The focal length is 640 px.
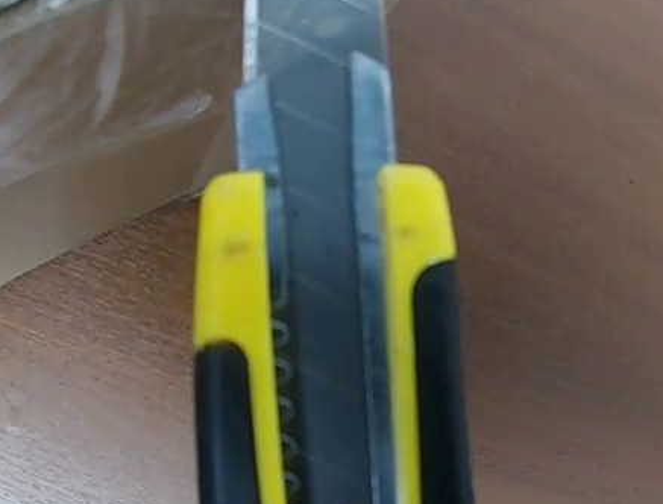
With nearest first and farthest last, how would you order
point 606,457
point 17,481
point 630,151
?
point 17,481 → point 606,457 → point 630,151

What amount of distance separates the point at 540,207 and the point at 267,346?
9.28 inches

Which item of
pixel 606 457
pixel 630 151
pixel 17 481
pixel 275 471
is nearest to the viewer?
pixel 275 471

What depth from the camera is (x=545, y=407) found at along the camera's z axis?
26.3 cm

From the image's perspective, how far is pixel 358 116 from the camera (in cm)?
7.3

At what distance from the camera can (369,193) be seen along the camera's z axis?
0.235 feet

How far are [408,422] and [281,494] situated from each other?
15mm

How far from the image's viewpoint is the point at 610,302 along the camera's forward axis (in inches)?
11.05

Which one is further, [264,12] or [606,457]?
[606,457]

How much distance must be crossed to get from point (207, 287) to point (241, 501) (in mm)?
22

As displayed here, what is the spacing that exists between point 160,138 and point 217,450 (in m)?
0.106

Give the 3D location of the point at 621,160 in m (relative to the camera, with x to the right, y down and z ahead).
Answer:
(0.144, -0.048, 0.295)

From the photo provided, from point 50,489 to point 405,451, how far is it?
0.624ft

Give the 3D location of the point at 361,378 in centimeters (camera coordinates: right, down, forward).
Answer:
(0.3, 1.4, 6.9)

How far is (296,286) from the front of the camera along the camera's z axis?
6.9cm

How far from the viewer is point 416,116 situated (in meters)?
0.265

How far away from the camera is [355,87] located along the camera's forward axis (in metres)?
0.074

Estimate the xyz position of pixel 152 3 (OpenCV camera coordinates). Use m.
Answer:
(-0.025, -0.035, 0.082)

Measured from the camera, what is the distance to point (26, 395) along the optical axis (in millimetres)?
208

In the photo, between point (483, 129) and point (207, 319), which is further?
point (483, 129)

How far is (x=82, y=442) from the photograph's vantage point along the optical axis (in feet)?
0.691

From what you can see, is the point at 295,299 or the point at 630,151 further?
the point at 630,151

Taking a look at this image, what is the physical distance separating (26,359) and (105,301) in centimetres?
3.7
